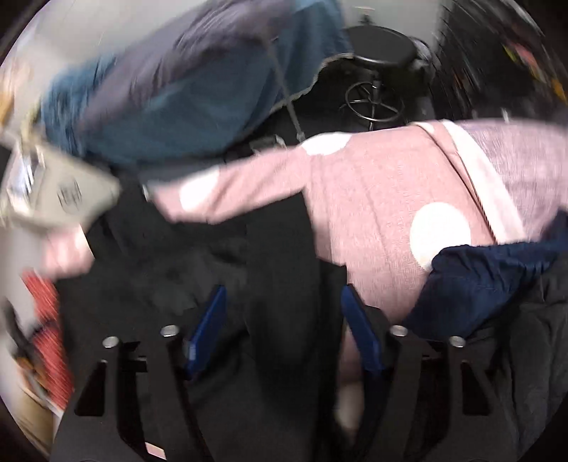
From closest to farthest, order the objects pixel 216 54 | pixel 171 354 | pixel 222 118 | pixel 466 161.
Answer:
pixel 171 354 → pixel 466 161 → pixel 216 54 → pixel 222 118

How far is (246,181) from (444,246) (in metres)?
0.24

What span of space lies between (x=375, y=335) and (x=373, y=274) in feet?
0.43

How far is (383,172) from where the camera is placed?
212 millimetres

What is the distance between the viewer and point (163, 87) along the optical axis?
54.4 cm

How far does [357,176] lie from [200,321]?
20.5 centimetres

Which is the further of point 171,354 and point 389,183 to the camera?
point 389,183

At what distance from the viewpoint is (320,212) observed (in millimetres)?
228

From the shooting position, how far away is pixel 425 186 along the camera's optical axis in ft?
0.63

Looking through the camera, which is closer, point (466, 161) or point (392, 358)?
point (392, 358)

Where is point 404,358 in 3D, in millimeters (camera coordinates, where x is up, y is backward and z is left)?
(-45, -60, -43)

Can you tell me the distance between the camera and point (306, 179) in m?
0.24

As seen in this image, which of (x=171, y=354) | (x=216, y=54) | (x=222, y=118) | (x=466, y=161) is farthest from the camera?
(x=222, y=118)

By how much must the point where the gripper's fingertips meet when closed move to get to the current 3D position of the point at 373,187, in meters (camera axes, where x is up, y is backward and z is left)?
(0.083, -0.085, -0.092)

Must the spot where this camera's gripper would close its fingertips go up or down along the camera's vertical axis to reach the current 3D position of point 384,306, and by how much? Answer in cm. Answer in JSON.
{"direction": "down", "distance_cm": 3.6}

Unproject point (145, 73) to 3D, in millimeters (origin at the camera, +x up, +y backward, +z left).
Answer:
(554, -498, 491)

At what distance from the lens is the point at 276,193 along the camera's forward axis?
0.25 m

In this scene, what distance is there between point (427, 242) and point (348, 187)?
10.2 centimetres

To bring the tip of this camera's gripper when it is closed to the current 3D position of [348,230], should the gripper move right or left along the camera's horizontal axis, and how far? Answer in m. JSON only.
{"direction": "right", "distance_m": 0.063}

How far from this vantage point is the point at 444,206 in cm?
17.9

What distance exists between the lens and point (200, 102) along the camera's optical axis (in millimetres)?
639

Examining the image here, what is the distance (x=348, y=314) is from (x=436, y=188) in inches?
6.79

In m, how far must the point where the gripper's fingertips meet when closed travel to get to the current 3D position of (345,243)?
0.11

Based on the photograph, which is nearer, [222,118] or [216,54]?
[216,54]

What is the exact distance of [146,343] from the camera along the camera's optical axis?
6.5 centimetres

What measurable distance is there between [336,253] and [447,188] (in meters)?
0.14

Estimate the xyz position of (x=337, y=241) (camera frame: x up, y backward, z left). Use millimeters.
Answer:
(-11, -217, -53)
